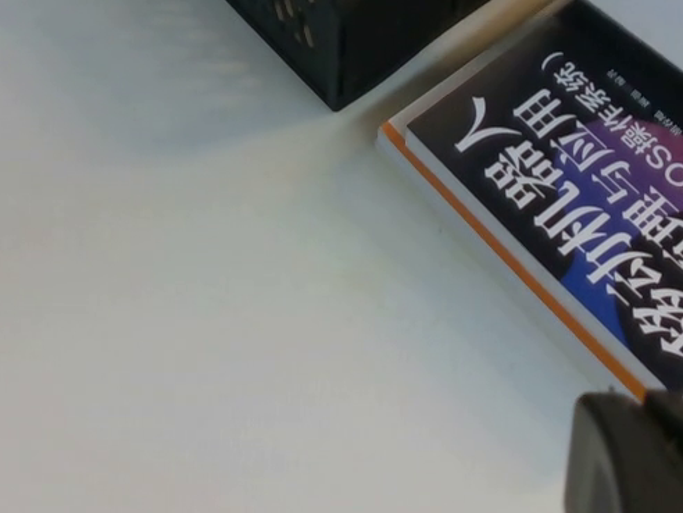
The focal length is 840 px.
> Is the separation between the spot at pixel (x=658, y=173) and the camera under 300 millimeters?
No.
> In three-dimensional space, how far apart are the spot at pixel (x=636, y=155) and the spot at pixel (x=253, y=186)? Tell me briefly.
It comes to 195 millimeters.
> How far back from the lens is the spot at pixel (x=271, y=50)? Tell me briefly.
Approximately 487 millimeters.
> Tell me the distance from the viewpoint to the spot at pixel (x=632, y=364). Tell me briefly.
It's 384 millimeters away.
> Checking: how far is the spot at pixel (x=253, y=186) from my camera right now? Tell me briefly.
About 455 millimeters.
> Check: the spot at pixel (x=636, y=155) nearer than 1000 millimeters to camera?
Yes.
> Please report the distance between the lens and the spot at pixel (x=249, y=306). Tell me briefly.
About 431 millimeters from the camera.
